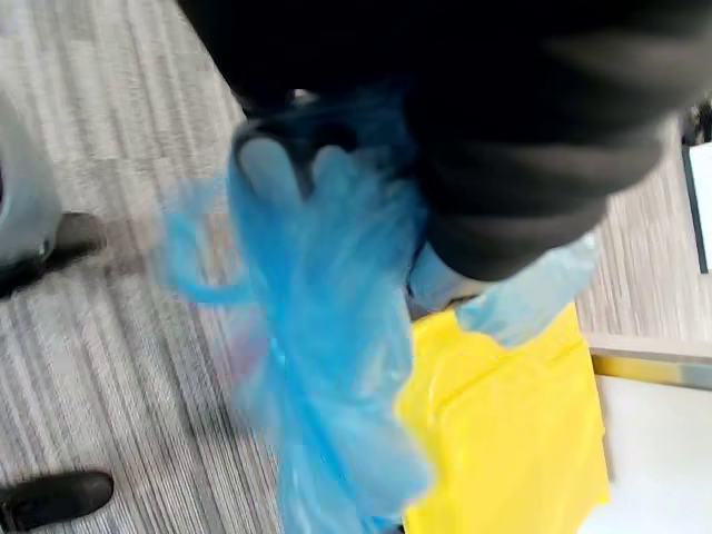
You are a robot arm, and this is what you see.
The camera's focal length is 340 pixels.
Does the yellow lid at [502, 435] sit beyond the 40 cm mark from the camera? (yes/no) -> No
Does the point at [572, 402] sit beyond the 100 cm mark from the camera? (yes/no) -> No
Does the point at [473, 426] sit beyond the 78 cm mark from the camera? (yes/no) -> No
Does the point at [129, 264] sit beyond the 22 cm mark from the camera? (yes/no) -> Yes
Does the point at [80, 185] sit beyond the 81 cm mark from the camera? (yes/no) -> No
